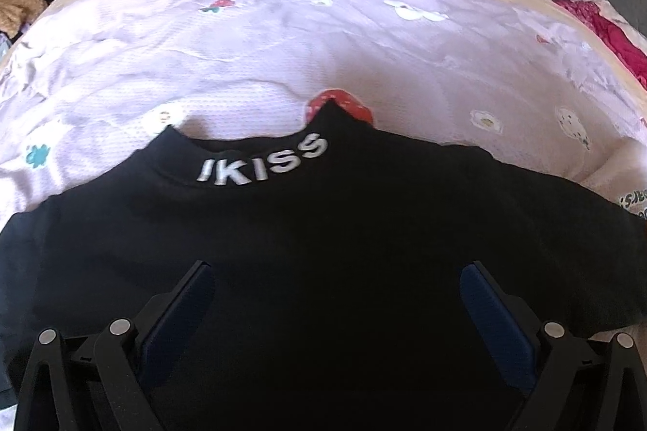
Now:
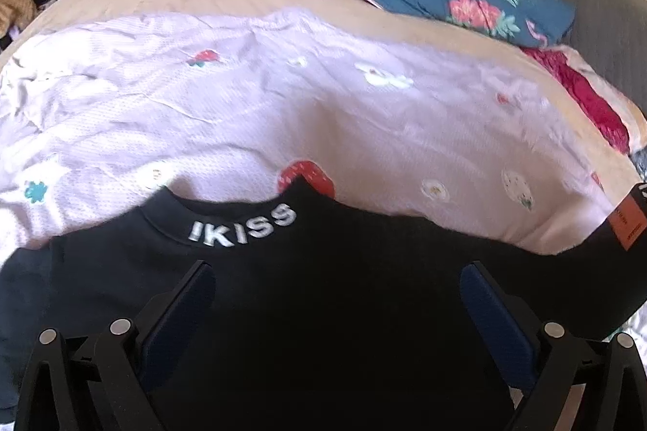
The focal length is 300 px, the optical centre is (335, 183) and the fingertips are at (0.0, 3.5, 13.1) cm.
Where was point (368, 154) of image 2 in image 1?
[409, 84]
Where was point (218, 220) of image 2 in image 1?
[233, 155]
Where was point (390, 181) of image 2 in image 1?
[435, 110]
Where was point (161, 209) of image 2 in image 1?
[168, 151]
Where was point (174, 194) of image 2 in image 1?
[184, 135]
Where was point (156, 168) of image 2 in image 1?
[164, 111]
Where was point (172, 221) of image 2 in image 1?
[181, 163]
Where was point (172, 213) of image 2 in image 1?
[181, 154]
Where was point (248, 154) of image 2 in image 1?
[270, 86]
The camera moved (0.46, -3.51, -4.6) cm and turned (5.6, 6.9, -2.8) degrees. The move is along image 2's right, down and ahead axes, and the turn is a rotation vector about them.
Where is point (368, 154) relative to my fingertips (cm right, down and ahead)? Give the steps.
In image 1: (409, 84)
Lens distortion: too large to triangulate
Estimated depth ≈ 34.3 cm
Right of the camera = (x - centre x) · depth / focal length = (368 - 335) · 34.3 / 300 = 3.8 cm
Down from the camera = (y - centre y) · depth / focal length = (154 - 183) · 34.3 / 300 = -3.3 cm
Offset = (right, down, depth) - fingertips = (3.8, -3.3, 34.3) - (0.0, 3.5, 13.1) = (3.8, -6.8, 21.2) cm
Between the fingers? no
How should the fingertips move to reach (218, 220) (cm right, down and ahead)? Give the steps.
In image 1: (233, 155)
Lens distortion: too large to triangulate
Estimated depth ≈ 23.9 cm
Right of the camera ≈ -9.9 cm
Down from the camera ≈ 3.1 cm
Offset = (right, down, depth) - fingertips = (-9.9, 3.1, 23.9) - (0.0, 3.5, 13.1) = (-9.9, -0.4, 10.8) cm
Between the fingers? no
